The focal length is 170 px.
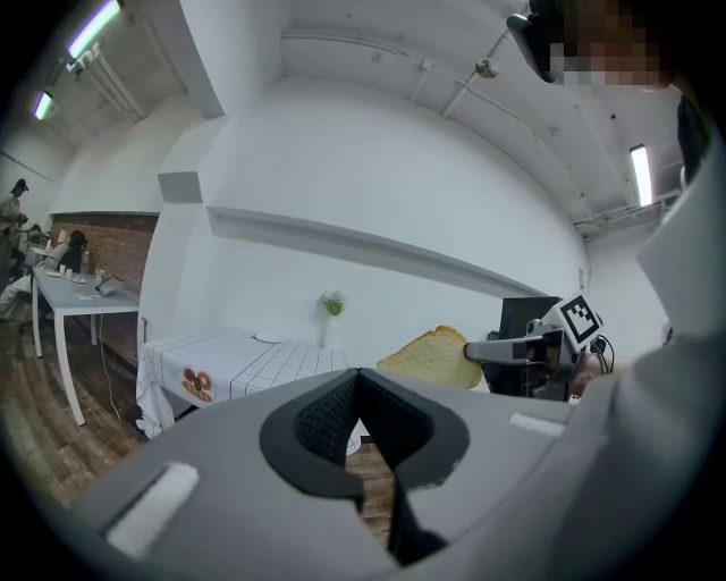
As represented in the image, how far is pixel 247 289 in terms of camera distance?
3.226 ft

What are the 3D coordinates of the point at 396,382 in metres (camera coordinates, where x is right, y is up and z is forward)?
(0.019, -0.053, 0.088)

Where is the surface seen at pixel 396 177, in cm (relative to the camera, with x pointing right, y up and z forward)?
(23.6, 76.7, 104.8)

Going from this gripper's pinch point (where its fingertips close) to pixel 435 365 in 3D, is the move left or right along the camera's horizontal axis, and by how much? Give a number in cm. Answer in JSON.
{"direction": "right", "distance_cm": 9.3}

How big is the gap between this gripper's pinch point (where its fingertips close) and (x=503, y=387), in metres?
0.216

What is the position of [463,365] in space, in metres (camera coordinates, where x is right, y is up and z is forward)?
(0.136, -0.104, 0.199)

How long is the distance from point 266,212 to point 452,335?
1.081 meters

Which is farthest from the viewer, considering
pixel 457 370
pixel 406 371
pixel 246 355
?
pixel 246 355

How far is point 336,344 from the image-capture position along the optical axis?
1.039 meters

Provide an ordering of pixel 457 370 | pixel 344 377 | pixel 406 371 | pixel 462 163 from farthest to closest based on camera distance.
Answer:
pixel 462 163 → pixel 406 371 → pixel 457 370 → pixel 344 377

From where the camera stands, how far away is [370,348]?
3.660ft

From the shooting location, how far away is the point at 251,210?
86.1cm

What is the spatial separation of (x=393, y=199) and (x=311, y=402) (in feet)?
3.853

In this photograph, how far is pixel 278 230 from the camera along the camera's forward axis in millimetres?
1037

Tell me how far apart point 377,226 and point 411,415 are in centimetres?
103.1

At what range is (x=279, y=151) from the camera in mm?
909

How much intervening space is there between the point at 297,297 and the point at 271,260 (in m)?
0.299

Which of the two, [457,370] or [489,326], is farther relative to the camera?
[489,326]

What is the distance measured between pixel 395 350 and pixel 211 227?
153.8 centimetres

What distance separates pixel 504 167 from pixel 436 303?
1851mm

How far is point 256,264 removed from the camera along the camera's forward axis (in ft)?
3.287

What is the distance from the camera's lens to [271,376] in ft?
1.728

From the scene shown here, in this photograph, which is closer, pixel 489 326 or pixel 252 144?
pixel 252 144

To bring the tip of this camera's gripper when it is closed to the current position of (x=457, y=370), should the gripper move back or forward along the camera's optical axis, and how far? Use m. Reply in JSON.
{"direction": "forward", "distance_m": 0.091}

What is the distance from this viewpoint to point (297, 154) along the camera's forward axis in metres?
0.932

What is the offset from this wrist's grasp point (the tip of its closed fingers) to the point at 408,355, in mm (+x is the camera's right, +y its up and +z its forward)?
(61, -46, 128)

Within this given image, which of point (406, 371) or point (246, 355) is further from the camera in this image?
point (246, 355)
